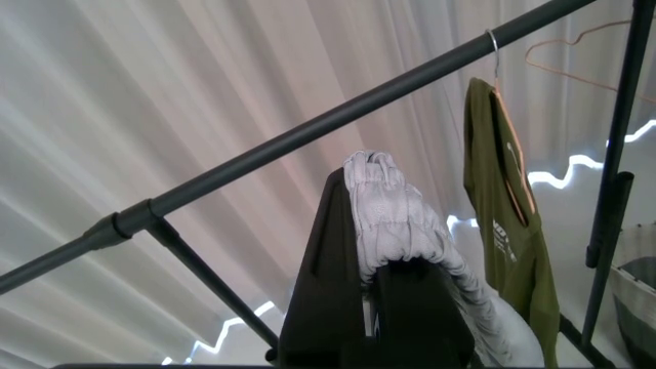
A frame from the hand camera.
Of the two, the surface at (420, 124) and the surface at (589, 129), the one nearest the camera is the surface at (420, 124).
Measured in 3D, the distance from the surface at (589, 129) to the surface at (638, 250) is 2.6 feet.
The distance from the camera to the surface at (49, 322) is 4.2 feet.
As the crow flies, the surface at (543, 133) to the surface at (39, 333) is 7.4 feet.
